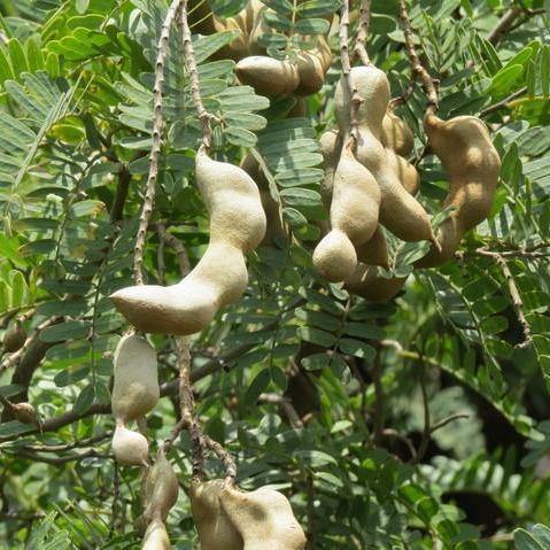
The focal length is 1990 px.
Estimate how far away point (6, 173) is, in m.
1.15
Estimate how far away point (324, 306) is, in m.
1.26
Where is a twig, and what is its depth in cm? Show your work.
Pixel: (187, 410)
Edges: (180, 337), (195, 479)
Size in the image = sqrt((195 - 180)^2 + (479 - 337)^2) = 143 px
Physical size: about 6.7 cm
Distance from the camera = focal length * physical size / size in the image = 1990 * 6.7 / 143 = 93.2 cm
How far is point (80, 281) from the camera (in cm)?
119.4
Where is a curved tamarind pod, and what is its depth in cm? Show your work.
Pixel: (211, 266)
Edges: (161, 331), (250, 179)
Size in the image = sqrt((250 - 161)^2 + (331 - 179)^2) = 176 px
Physical size: about 8.3 cm
Distance from the camera = focal length * physical size / size in the image = 1990 * 8.3 / 176 = 93.8 cm
